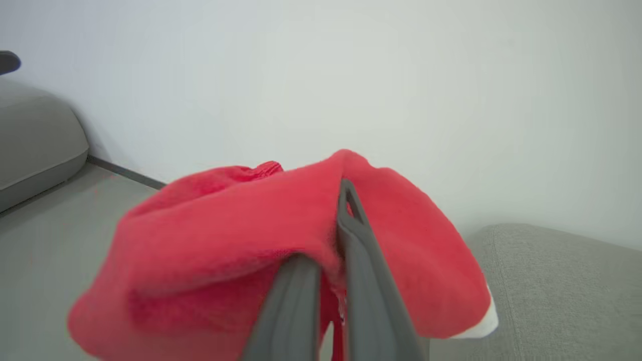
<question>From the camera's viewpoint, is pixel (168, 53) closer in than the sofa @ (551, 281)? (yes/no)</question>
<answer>no</answer>
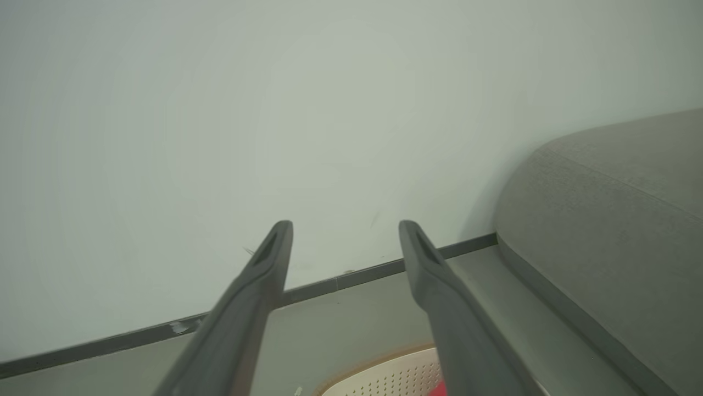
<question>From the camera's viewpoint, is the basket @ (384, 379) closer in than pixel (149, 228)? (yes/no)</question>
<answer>yes</answer>
